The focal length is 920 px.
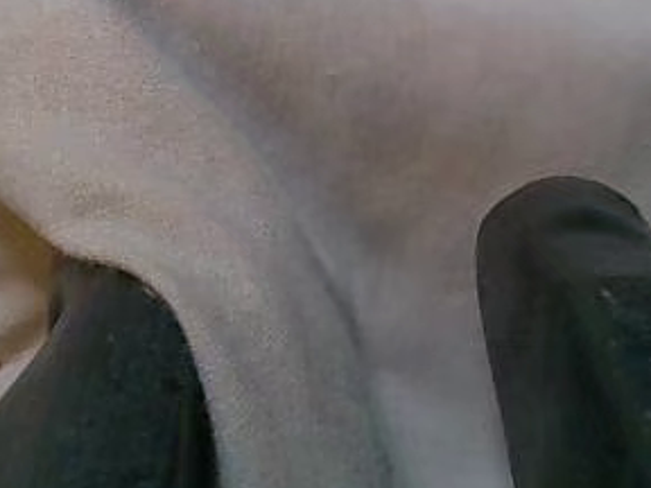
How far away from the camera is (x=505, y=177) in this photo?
0.109 meters

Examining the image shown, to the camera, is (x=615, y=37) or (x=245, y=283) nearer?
(x=245, y=283)

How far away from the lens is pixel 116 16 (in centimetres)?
9.2

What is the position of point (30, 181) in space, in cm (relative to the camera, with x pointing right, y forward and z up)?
(-2.7, 8.2, 0.6)

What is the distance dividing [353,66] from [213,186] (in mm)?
35

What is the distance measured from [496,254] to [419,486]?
0.028m

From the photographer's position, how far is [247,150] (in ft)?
0.284

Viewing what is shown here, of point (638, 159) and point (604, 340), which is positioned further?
point (638, 159)

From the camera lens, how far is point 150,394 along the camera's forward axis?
0.061 metres

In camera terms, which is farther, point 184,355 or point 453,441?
point 453,441

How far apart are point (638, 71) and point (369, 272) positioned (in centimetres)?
4.4

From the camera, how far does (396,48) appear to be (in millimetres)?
109

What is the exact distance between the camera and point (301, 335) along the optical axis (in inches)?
2.94

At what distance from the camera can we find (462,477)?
0.322 ft

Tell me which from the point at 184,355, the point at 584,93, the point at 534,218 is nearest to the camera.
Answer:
the point at 184,355

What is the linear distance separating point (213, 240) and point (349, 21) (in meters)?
0.046

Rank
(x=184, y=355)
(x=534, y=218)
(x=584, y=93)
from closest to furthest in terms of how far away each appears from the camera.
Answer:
(x=184, y=355), (x=534, y=218), (x=584, y=93)

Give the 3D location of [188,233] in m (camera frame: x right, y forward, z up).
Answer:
(-0.011, 0.073, 0.001)

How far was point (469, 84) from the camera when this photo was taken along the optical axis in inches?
4.37

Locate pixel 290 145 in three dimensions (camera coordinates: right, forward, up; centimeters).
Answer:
(-0.4, 9.9, 1.1)

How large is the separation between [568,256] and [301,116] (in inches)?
1.39

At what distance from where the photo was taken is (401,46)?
110 mm

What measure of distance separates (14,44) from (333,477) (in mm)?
54
